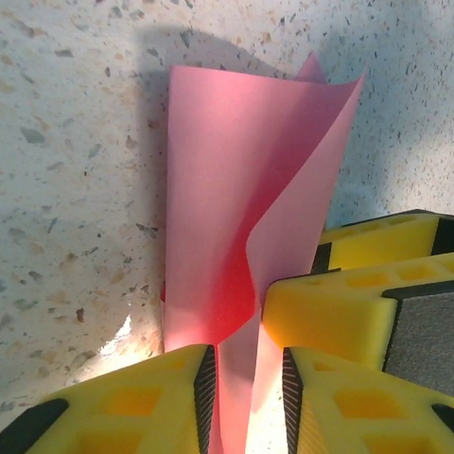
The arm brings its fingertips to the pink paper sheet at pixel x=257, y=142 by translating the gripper 0 centimeters right, 5 centimeters up and 4 centimeters forward.
